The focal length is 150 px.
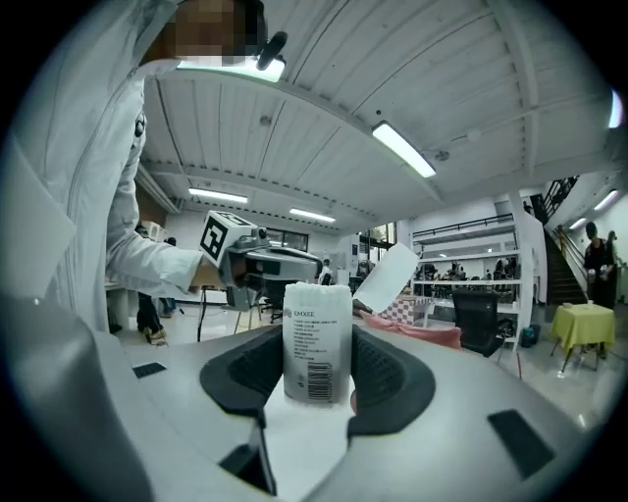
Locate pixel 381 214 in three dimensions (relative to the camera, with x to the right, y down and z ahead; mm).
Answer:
(2005, -1278, 4402)

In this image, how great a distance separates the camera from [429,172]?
1.711m

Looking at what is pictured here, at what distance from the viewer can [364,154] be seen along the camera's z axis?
2.127 meters

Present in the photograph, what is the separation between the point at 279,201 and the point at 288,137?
230.1cm

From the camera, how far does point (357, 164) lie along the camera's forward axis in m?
2.390

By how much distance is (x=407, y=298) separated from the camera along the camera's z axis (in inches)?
81.49

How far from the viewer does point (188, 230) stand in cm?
407.6

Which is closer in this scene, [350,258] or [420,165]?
[420,165]

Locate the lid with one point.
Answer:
(388, 276)

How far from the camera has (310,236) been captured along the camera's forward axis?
600.4 centimetres

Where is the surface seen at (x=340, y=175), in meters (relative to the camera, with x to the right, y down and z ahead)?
(0.449, -1.589, 2.745)

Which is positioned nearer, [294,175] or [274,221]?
[294,175]

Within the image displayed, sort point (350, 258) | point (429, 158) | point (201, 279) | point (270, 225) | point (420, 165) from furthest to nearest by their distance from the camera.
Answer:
point (350, 258) > point (270, 225) > point (429, 158) > point (420, 165) > point (201, 279)

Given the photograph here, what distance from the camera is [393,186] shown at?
2914 mm

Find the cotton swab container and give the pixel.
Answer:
[317,333]

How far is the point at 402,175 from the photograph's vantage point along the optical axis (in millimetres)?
2472

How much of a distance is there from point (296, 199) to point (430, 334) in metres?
3.493

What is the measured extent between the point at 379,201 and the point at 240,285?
4.113 metres

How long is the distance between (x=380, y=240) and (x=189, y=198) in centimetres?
793.2
